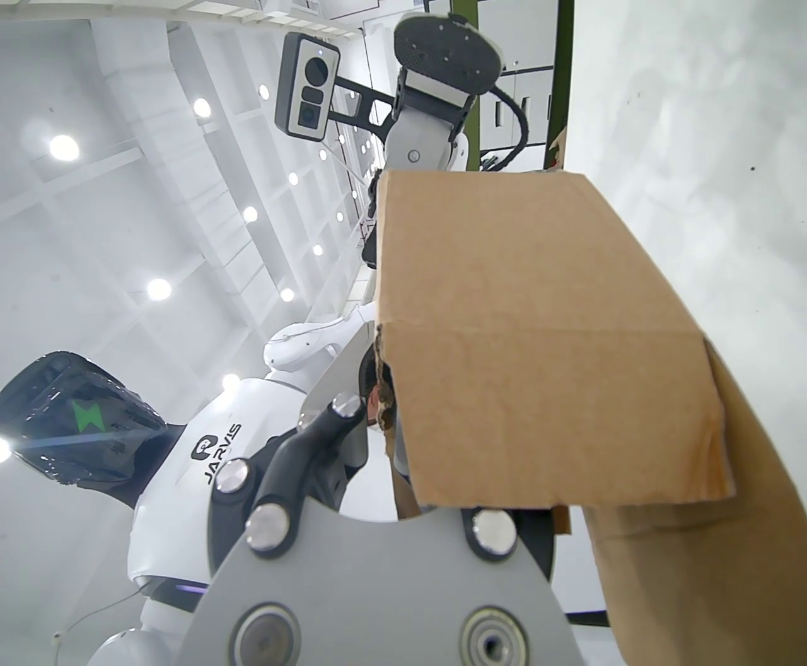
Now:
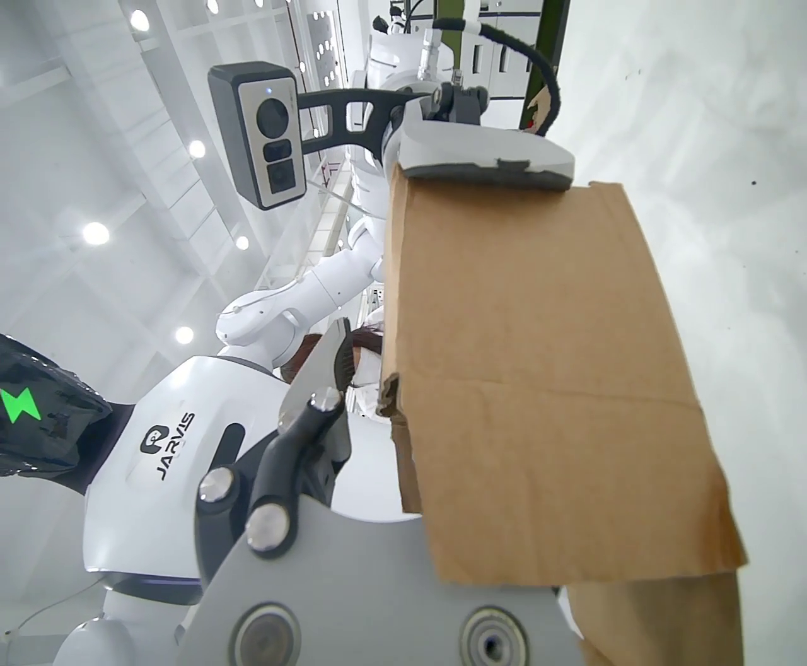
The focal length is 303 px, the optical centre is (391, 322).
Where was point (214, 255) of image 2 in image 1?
[262, 307]
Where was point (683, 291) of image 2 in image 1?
[706, 280]
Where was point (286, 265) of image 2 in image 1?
[327, 314]
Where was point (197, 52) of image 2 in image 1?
[251, 132]
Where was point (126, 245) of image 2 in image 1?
[185, 300]
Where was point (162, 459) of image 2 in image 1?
[210, 465]
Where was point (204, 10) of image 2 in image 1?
[257, 96]
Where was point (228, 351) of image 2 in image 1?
[274, 375]
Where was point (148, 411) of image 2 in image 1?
[199, 426]
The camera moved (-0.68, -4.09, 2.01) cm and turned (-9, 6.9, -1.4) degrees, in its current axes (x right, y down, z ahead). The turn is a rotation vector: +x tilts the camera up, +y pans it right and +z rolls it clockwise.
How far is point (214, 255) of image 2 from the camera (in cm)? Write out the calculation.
Match in image 1: (262, 307)
Lens distortion: small
Corrected for the turn = (262, 307) rotated by (9, -6.9, 1.4) degrees = (214, 252)
Shift in y = 252 - 255 = -3 px, too small to triangulate
Depth by eye: about 455.5 cm
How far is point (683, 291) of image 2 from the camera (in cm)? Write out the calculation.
Match in image 1: (706, 280)
Lens distortion: too large to triangulate
Depth by eye: about 23.2 cm
